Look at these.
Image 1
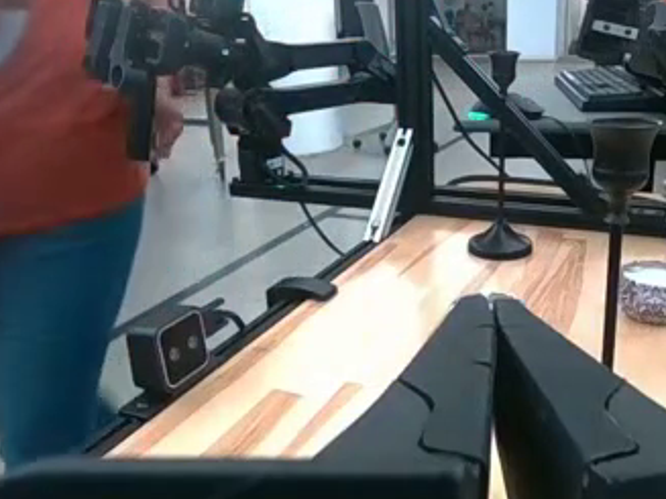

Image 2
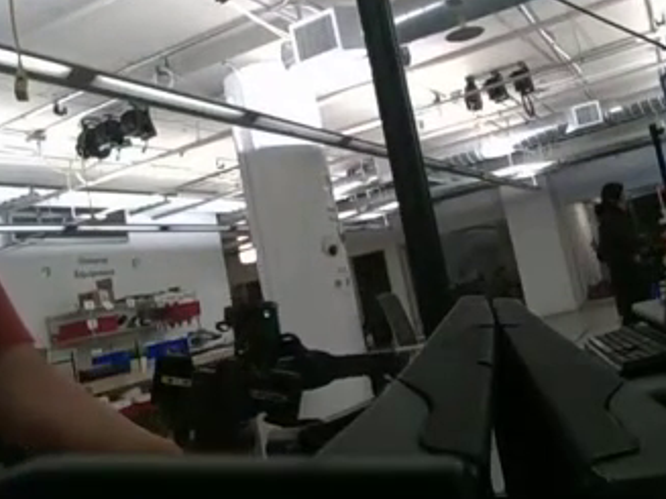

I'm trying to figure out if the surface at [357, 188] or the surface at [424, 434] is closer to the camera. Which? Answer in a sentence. It looks like the surface at [424, 434] is nearer.
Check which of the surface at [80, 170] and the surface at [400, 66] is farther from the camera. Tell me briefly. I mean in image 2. The surface at [80, 170].
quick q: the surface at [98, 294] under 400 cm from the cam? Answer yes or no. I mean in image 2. No.
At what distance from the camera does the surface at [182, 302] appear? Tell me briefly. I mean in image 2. Maybe 579.4 cm.
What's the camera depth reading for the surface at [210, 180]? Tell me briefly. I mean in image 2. 588.4 cm from the camera.
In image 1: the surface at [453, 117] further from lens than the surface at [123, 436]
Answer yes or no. Yes.
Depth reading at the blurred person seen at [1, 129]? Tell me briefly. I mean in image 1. Roughly 85.3 cm.
